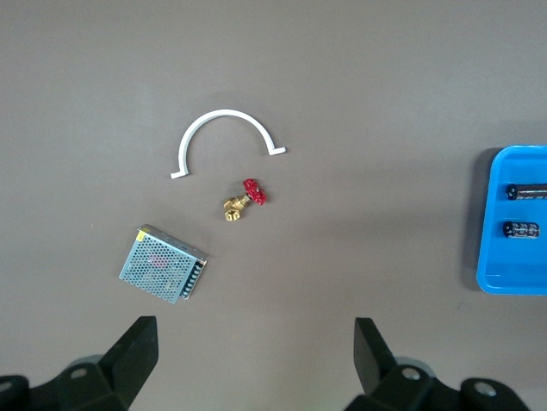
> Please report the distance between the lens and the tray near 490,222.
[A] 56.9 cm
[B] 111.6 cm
A
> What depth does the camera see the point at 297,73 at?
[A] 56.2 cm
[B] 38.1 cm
A
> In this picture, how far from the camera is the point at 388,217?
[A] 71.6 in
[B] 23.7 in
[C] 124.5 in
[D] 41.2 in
B
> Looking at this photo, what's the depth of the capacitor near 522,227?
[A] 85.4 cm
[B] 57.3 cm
B
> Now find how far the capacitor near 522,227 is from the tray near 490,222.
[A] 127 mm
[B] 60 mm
B
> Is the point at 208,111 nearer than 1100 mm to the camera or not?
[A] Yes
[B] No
A
